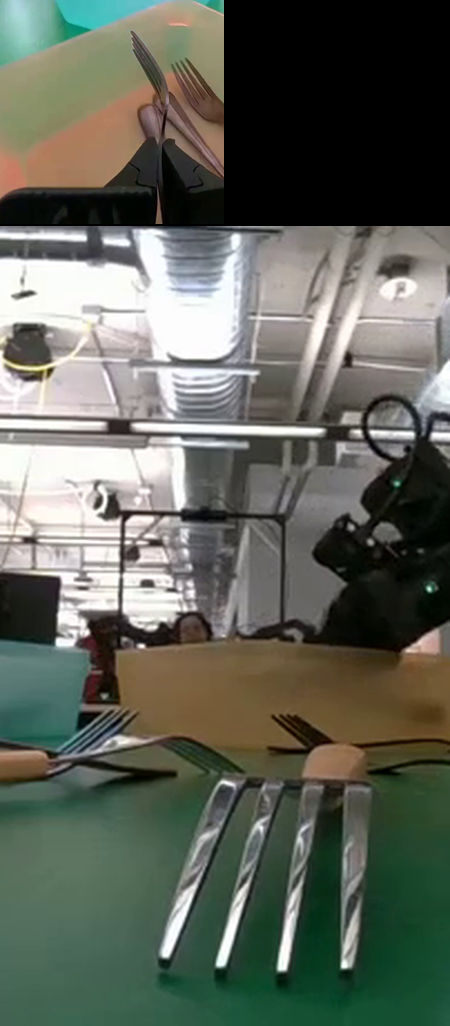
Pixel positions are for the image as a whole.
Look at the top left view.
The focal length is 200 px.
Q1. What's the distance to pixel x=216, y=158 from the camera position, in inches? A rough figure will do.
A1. About 6 in.

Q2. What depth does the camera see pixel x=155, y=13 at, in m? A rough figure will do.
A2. It's 0.17 m away.

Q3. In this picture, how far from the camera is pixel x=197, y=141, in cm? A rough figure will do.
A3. Around 15 cm.

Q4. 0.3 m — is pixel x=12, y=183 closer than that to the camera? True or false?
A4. True

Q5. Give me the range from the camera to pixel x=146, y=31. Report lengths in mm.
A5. The depth is 171 mm.

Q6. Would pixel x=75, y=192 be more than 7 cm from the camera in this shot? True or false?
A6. False

